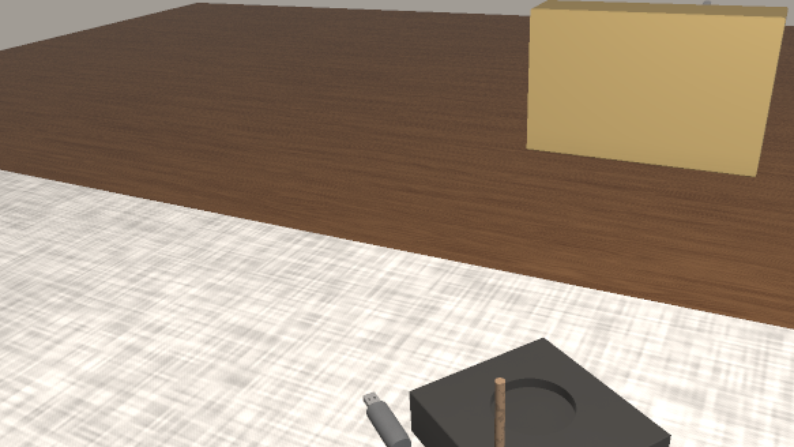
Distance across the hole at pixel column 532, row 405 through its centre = 4.8 cm
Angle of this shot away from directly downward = 64°
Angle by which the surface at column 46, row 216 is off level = 0°
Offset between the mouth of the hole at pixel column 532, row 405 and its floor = 0.6 cm
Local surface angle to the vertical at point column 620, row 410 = 90°
